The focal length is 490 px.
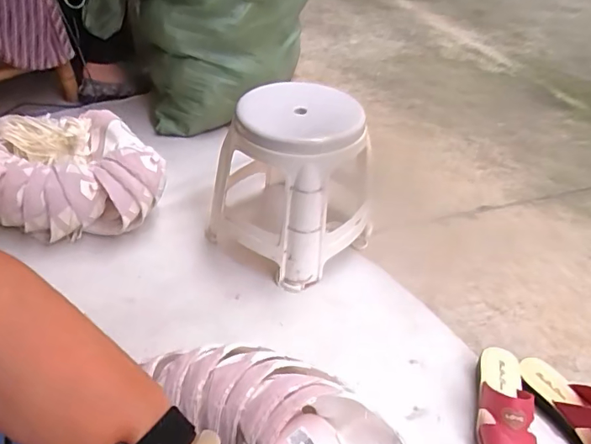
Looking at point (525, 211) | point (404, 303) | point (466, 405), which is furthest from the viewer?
point (525, 211)

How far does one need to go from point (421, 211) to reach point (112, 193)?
737 millimetres

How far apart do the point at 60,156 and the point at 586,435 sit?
3.626ft

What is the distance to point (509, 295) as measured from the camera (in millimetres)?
1015

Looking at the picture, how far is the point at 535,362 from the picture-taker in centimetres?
84.4

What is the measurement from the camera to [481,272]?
3.469ft

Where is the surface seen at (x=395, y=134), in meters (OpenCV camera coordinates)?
(0.305, -0.267, 1.544)

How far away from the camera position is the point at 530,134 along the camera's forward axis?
1.555 m

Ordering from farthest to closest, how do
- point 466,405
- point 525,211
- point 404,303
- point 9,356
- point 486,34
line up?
point 486,34
point 525,211
point 404,303
point 466,405
point 9,356

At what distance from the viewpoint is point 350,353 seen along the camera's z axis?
34.88 inches

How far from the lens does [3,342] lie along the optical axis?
23.2cm

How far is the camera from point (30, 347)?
0.238 m

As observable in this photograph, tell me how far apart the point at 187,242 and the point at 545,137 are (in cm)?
113.4

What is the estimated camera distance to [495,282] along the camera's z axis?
103.7cm

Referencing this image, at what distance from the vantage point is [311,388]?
1.662 ft

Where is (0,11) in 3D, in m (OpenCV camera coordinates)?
(-0.738, -0.527, 1.201)

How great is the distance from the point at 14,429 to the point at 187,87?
46.59 inches

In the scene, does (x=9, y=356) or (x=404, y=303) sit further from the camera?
(x=404, y=303)

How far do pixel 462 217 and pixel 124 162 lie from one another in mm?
802

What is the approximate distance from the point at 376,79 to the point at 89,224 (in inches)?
45.87

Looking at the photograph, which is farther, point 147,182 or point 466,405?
point 147,182

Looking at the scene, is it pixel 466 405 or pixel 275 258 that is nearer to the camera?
pixel 466 405

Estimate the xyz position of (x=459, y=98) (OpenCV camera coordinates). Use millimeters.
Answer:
(563, -424, 1752)
